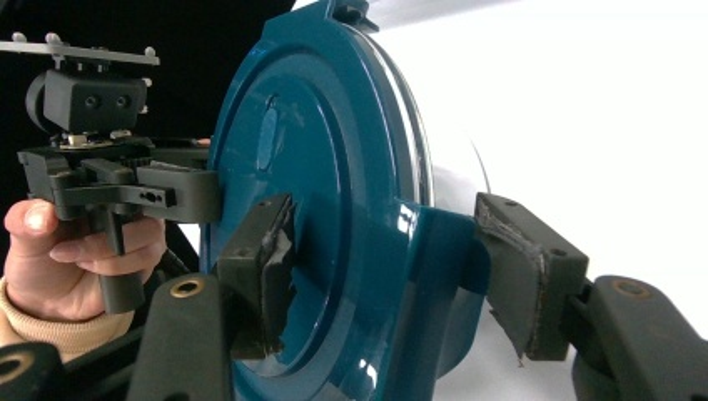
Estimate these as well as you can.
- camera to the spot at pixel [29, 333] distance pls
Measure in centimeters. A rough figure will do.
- The spot at pixel [29, 333] sits about 25 cm away.
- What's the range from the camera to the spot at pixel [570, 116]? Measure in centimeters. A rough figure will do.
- The depth is 15 cm.
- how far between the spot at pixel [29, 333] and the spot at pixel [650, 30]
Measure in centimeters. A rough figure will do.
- Around 39 cm.
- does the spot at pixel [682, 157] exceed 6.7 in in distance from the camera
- No
